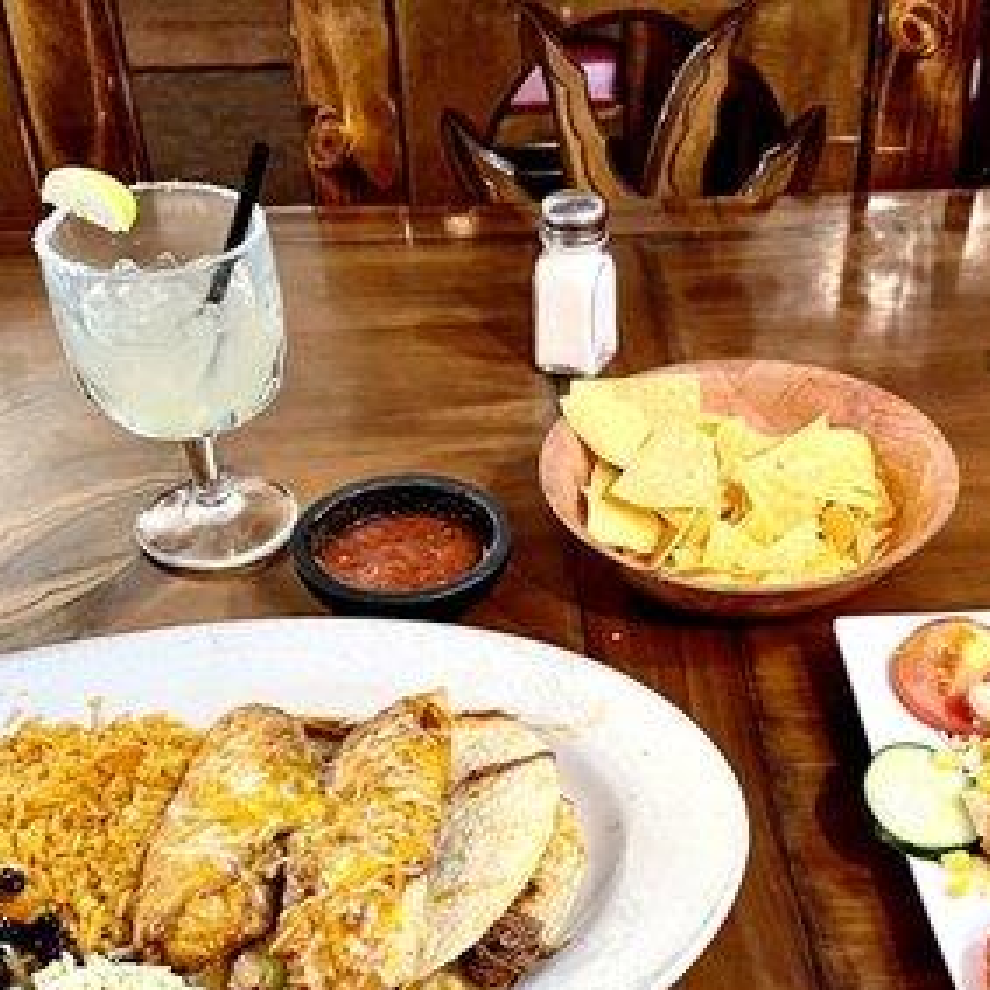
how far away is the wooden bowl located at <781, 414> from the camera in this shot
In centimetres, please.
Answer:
about 90.1 cm
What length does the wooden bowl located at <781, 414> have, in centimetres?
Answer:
about 15.7 cm
